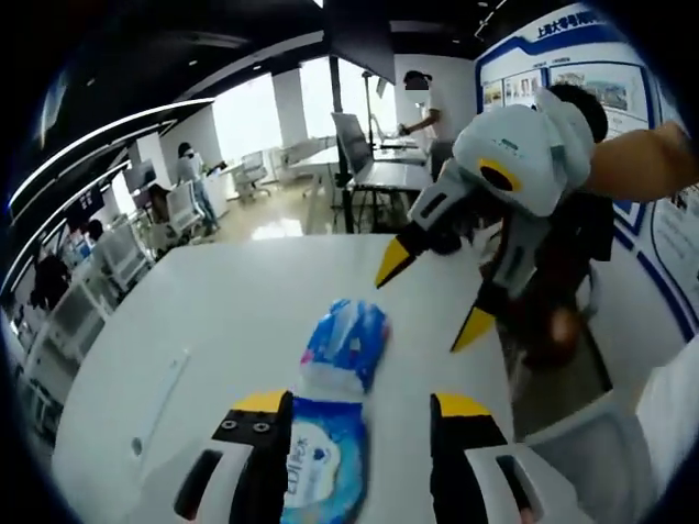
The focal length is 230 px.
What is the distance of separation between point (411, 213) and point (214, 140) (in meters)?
5.524

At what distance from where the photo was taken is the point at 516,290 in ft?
0.461

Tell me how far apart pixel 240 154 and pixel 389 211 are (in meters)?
3.759

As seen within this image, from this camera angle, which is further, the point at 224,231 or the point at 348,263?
the point at 224,231

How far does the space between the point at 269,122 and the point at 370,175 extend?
4.233 metres

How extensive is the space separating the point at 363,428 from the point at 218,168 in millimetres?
4558

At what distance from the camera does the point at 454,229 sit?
0.562 feet

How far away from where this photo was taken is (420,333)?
357mm

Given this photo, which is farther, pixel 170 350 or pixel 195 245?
pixel 195 245

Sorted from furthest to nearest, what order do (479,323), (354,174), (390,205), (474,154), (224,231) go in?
(224,231) → (390,205) → (354,174) → (479,323) → (474,154)

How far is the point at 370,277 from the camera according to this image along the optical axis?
1.625 feet

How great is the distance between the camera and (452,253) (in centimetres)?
53.2

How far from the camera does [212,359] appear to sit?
35.5cm

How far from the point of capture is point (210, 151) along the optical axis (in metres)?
4.063

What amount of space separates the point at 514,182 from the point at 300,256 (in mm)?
552

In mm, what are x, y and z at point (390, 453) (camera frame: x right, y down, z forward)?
(48, 231, 207)

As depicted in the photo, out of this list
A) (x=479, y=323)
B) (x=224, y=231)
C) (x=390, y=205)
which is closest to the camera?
(x=479, y=323)

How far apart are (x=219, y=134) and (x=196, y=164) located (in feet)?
7.470

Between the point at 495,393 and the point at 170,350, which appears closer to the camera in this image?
the point at 495,393

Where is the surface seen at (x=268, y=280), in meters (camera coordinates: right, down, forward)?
(-0.195, 0.043, 0.533)

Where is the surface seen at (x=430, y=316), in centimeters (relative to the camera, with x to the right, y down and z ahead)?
(14.2, 9.6, 38.2)

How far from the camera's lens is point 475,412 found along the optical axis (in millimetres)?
68

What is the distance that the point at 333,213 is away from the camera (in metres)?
2.614
